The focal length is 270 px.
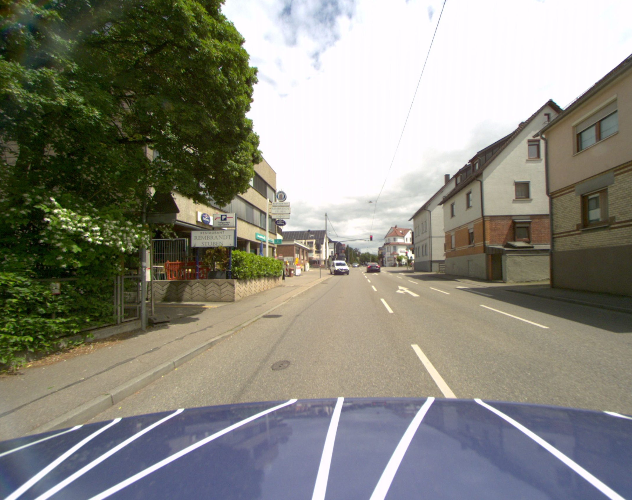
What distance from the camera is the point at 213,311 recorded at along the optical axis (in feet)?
31.1

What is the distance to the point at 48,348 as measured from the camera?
4494mm

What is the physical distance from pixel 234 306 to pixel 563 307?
1139 centimetres

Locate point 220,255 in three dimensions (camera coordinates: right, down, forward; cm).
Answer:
(-370, 25, 1099)

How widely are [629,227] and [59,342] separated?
15051 mm

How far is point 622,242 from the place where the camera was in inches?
324

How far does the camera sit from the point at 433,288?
553 inches

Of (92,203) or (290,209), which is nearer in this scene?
(92,203)

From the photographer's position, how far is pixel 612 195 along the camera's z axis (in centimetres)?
863

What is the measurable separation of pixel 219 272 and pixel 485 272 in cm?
1729

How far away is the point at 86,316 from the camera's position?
5011mm

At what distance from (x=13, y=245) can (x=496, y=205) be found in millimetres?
22116

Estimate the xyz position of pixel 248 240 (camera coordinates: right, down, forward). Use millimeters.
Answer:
(-5094, -673, 21577)

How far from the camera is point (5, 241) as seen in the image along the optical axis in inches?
189

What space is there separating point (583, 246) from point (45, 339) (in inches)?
628

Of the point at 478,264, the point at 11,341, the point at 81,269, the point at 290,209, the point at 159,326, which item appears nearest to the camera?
the point at 11,341

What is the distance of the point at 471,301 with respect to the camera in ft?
30.3

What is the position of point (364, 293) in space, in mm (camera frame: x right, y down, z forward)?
(2558, 2206, 13295)

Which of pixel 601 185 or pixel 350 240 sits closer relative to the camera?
pixel 601 185

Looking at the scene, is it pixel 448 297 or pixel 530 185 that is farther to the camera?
pixel 530 185

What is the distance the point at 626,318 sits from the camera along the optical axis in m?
6.06

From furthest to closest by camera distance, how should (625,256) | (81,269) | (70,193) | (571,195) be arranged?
1. (571,195)
2. (625,256)
3. (70,193)
4. (81,269)

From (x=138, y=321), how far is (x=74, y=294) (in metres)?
1.50
